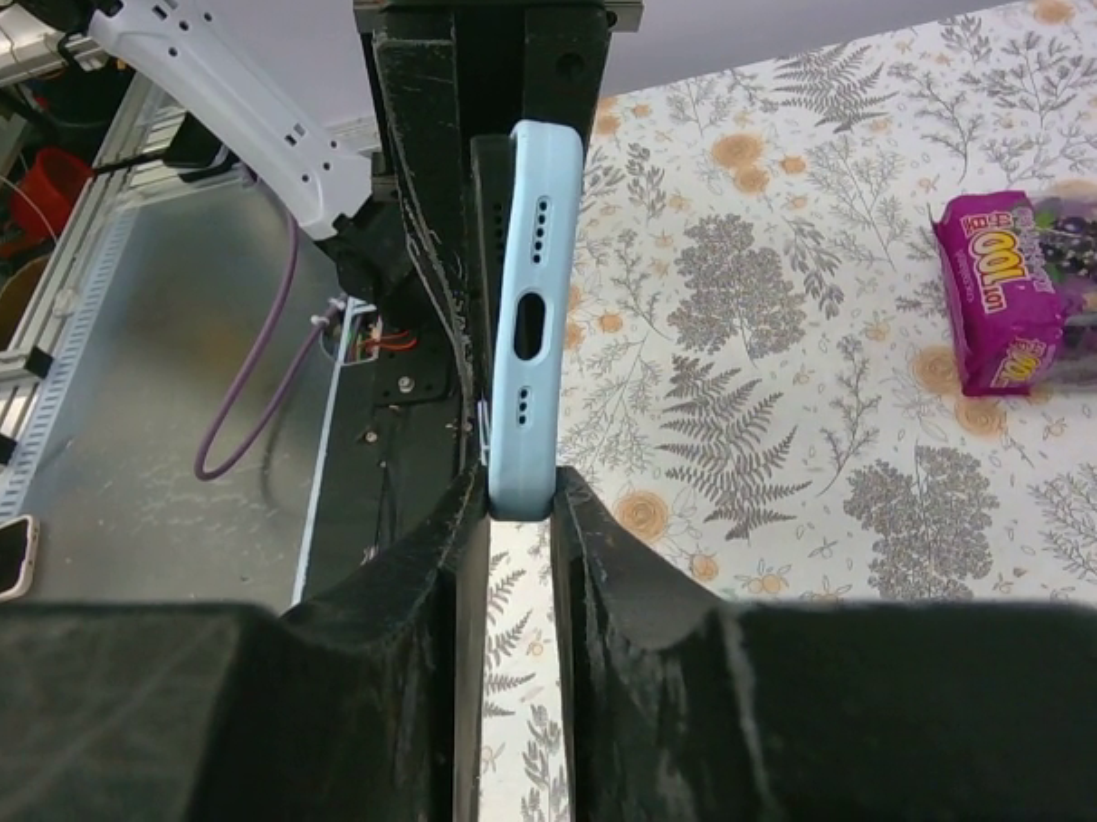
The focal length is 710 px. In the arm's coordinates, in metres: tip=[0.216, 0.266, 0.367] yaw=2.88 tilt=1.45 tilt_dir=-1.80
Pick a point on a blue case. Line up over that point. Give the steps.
Blue case: pixel (547, 169)
Where the gripper would land: (671, 724)
Gap right in the image: about 0.020 m (measured in the arm's xy plane; from this camera angle, the point appears left of the landing spot)
Gap up in the image: about 0.033 m
Image right, in the arm's axes = (cos(yaw), sin(yaw)) = (cos(2.88), sin(2.88)) = (-0.966, 0.259)
Image up, in the arm's axes = (-sin(yaw), cos(yaw)) = (-0.259, -0.966)
Move = gap right * image right + gap up * image up = 0.020 * (-0.966, 0.259) + 0.033 * (-0.259, -0.966) = (-0.028, -0.027) m
New position = tip + move = (0.216, 0.266) + (-0.028, -0.027) = (0.188, 0.239) m
Distance to move = sqrt((-0.028)^2 + (-0.027)^2) = 0.039 m
Lined up already (within 0.02 m)? 0.039 >= 0.02, so no
